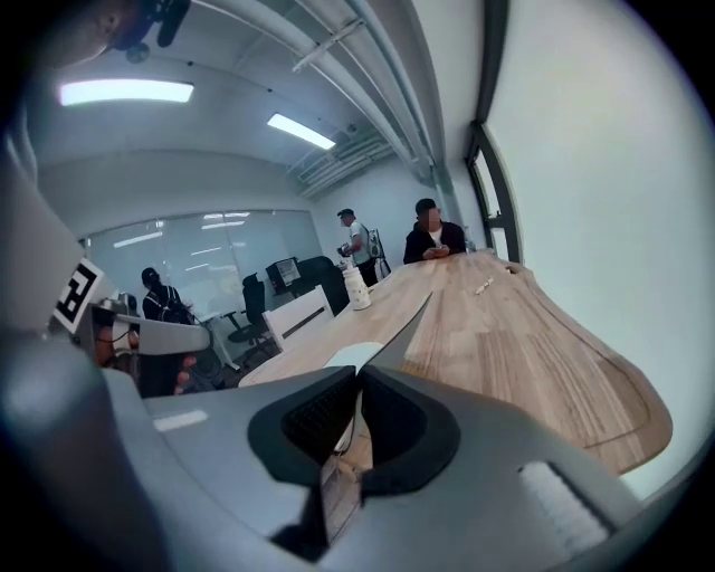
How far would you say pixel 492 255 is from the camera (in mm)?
818

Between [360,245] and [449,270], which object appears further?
[360,245]

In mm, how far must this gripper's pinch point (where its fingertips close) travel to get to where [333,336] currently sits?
406

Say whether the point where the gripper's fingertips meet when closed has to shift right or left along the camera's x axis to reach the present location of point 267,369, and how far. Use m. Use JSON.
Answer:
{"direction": "left", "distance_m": 0.246}

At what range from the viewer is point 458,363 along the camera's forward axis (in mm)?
241

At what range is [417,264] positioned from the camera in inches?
49.02

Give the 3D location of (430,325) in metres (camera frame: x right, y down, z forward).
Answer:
(0.172, 0.104, 0.387)

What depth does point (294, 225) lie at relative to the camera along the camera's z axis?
11.904 feet

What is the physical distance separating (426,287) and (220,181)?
3550mm

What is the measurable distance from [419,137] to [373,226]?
2.192m

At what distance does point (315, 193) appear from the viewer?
157.11 inches

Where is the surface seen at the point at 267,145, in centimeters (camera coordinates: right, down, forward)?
(-168.9, -250.8, 231.6)

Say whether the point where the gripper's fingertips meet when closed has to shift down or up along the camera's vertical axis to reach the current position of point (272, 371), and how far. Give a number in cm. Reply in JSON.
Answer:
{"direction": "down", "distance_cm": 17.7}

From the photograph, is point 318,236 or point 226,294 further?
point 318,236

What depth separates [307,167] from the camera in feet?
10.602

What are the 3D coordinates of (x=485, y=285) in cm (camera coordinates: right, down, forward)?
(41.2, 0.7, 48.0)

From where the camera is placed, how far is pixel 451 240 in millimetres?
1261

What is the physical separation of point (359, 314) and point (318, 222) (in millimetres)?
4070

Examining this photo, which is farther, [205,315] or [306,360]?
[205,315]

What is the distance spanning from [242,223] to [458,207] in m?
3.469

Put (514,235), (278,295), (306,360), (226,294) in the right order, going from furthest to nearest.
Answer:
(278,295) → (226,294) → (514,235) → (306,360)

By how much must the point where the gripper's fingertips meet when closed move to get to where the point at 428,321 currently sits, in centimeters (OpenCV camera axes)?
(18.2, 4.4, 30.2)

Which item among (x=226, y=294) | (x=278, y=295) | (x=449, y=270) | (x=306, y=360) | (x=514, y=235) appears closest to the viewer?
(x=306, y=360)

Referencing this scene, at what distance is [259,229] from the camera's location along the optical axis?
2862 mm

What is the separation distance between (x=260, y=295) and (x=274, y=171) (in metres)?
2.910

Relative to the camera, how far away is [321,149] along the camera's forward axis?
2.782 metres

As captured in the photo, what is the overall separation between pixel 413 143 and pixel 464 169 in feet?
2.509
